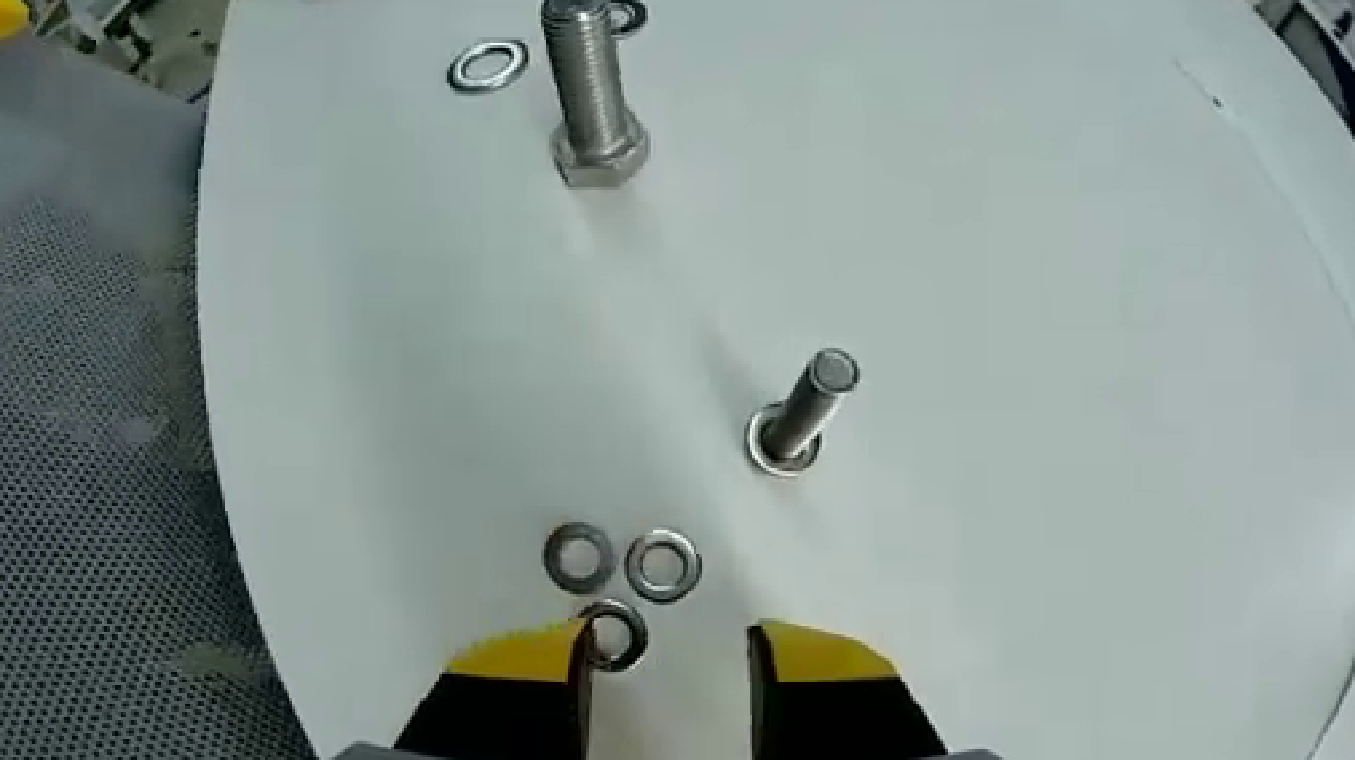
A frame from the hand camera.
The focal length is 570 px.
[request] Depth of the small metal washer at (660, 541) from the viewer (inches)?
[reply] It's 5.6 in away.
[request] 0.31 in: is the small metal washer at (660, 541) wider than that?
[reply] yes
